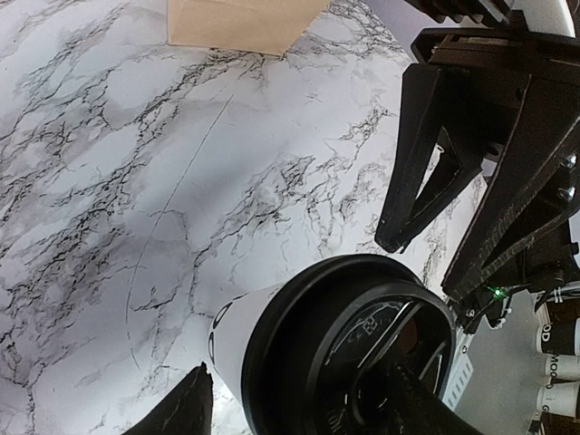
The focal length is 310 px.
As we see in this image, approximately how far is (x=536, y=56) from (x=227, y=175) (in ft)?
0.643

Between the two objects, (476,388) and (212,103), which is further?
(476,388)

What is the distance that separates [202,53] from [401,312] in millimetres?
247

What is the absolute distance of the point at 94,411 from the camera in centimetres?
13.3

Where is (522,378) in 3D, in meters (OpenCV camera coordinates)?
(0.427, 0.292, 0.416)

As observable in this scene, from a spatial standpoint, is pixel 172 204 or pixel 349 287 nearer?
pixel 349 287

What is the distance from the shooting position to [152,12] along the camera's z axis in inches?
8.21

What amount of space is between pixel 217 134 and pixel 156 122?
47mm

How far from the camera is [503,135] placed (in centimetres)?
11.4

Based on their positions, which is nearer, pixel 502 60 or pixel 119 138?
pixel 502 60

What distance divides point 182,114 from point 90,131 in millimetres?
69

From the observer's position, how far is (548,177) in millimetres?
70

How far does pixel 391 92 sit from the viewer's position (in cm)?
35.0

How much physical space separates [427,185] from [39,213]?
0.221 meters

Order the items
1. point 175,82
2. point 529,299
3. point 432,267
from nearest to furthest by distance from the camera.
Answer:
point 175,82
point 432,267
point 529,299

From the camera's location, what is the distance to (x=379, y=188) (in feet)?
0.961

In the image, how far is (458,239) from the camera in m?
0.353

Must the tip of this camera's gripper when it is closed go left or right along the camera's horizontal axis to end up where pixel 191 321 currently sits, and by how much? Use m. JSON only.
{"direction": "left", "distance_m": 0.067}

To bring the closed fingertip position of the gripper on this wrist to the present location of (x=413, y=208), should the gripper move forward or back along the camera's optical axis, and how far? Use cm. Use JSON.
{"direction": "forward", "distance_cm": 3.7}

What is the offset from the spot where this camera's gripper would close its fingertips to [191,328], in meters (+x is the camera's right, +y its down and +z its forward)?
(-0.067, 0.013, 0.086)

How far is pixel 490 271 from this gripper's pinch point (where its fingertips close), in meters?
0.080

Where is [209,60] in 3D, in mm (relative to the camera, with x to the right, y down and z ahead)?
(-73, -138, 228)

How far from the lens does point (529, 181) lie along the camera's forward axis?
0.072 metres

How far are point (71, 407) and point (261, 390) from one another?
5.79 inches

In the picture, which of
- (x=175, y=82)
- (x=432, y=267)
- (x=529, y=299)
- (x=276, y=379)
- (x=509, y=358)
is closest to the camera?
(x=276, y=379)

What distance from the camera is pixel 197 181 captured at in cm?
20.3

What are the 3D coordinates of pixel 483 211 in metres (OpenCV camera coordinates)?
(0.060, -0.004, 0.085)
